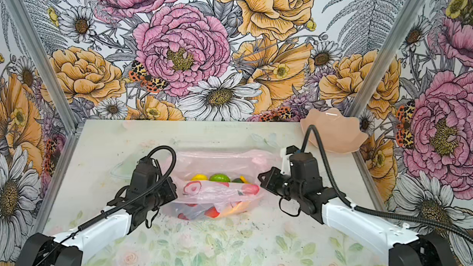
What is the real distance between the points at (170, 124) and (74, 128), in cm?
41.8
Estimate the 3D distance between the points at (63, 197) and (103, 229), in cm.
54.6
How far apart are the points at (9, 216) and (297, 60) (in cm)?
107.4
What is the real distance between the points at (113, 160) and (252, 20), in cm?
70.6
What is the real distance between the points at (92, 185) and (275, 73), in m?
0.790
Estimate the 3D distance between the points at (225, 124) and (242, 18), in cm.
44.7
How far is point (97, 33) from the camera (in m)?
0.973
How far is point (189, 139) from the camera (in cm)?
118.5
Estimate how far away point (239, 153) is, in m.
0.919
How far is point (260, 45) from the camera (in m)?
1.008
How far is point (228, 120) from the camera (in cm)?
127.6
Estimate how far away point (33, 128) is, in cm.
99.5
